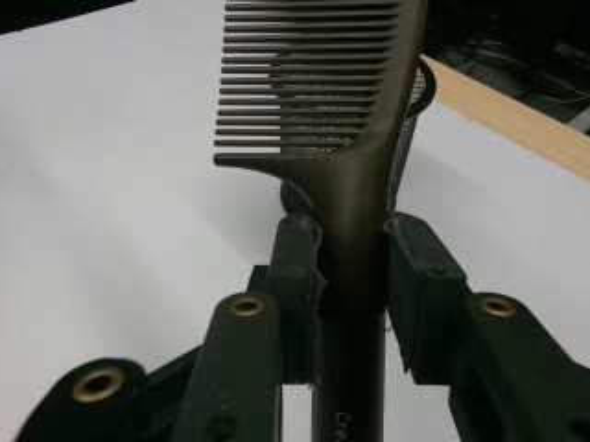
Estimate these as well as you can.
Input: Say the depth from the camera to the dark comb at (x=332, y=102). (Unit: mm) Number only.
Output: 80
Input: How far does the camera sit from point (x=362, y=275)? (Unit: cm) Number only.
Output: 7.9
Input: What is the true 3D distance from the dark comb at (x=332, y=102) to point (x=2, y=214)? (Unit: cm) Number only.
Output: 28.7
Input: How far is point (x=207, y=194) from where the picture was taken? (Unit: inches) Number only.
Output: 11.5
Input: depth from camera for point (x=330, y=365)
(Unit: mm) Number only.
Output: 80
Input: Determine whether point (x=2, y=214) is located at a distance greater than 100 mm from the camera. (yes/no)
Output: Yes.
